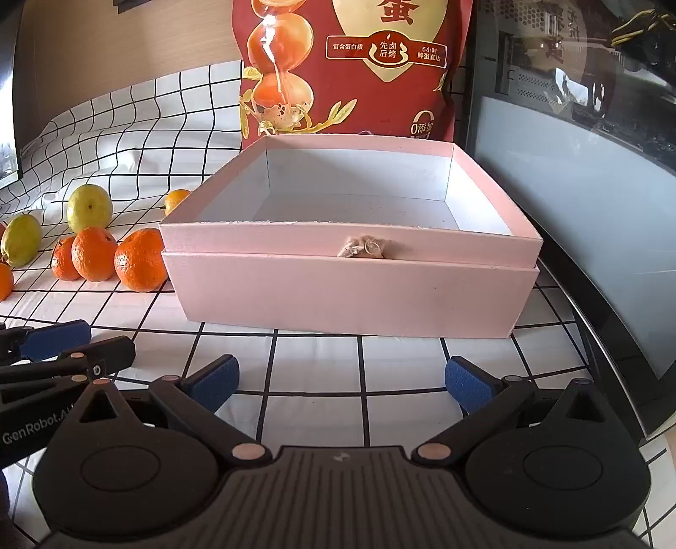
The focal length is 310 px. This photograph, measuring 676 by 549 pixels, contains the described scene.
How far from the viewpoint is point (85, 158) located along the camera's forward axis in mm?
338

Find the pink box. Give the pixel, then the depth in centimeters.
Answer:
(351, 291), 15.5 centimeters

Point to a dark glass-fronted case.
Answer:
(592, 190)

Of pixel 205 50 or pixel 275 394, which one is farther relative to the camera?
pixel 205 50

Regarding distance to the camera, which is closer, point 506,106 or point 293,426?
point 293,426

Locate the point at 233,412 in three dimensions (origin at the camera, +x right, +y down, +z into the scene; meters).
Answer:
(-0.051, 0.061, 0.135)

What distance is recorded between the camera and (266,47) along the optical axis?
25.7cm

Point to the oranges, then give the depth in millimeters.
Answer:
(142,259), 182 millimeters

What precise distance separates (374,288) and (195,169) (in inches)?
13.20

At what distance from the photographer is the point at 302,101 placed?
0.921ft

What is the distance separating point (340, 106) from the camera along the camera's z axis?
27.7cm

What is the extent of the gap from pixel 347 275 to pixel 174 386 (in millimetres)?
94

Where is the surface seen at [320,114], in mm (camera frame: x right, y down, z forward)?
(-21, -171, 284)

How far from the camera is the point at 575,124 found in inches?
5.81

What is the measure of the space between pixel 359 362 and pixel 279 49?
0.31 meters

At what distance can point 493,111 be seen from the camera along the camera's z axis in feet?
0.86

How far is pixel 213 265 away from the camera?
5.96 inches

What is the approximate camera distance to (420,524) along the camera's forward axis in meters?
0.04

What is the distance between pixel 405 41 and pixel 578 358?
301 millimetres

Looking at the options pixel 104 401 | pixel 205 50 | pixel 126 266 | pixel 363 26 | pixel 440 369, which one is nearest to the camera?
pixel 104 401
